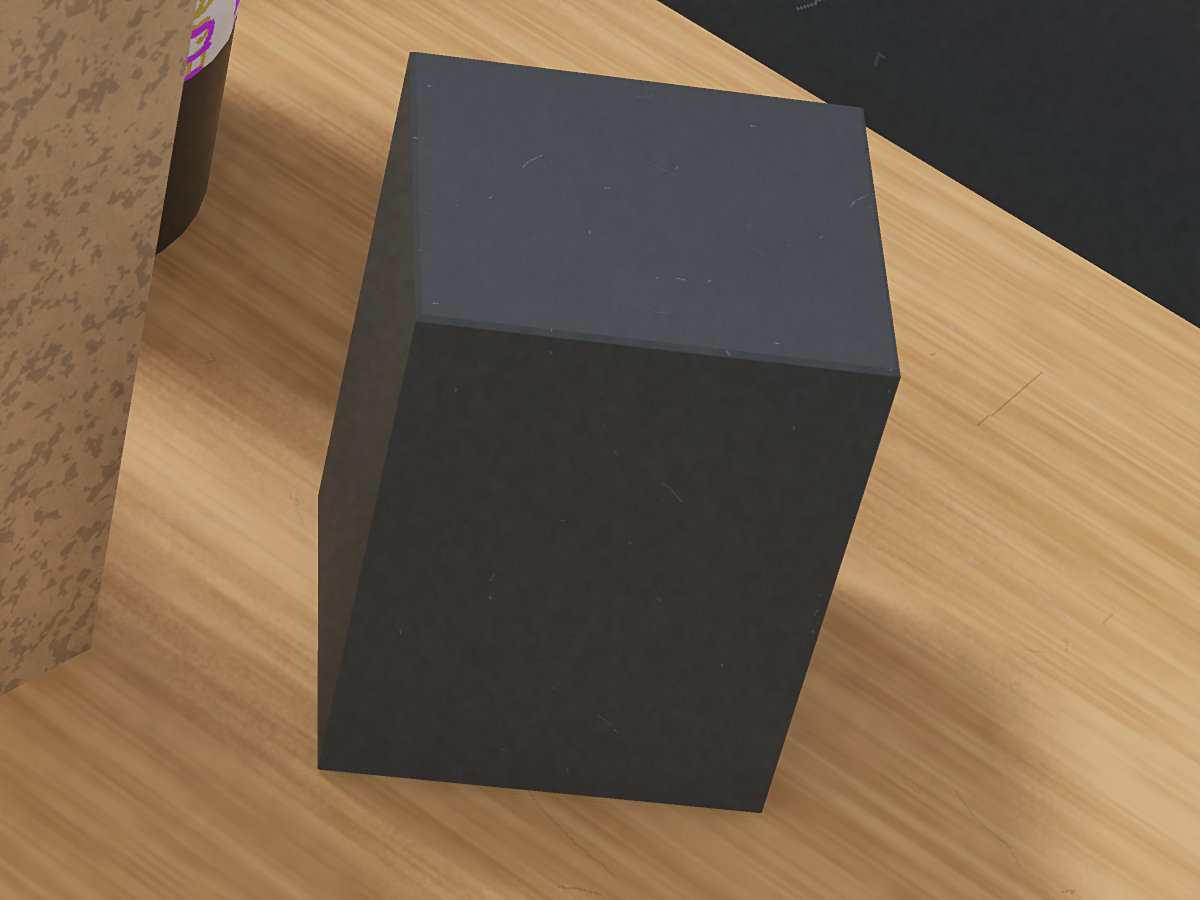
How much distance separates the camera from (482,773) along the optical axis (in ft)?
2.35

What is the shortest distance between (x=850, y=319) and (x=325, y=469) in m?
0.12

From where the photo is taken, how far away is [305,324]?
0.79 metres

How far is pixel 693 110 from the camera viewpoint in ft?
2.29

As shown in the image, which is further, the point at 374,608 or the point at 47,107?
the point at 374,608

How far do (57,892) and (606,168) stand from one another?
0.457 feet

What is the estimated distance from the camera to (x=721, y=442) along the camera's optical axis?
2.192 ft

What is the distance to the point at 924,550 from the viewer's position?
30.70 inches

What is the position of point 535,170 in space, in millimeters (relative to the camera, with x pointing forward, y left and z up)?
(678, 10, 43)

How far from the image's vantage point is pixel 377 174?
82.7cm

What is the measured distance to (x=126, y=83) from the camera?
2.085 feet

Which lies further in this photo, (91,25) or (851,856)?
(851,856)

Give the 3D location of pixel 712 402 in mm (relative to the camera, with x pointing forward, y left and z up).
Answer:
(662, -17, 7)

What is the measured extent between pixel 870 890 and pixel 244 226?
0.18 metres

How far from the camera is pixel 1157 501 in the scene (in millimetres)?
801

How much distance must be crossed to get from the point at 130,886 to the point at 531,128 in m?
0.13

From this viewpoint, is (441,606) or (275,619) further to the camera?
(275,619)

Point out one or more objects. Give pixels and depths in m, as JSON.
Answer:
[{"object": "box", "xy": [598, 434], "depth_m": 0.666}]
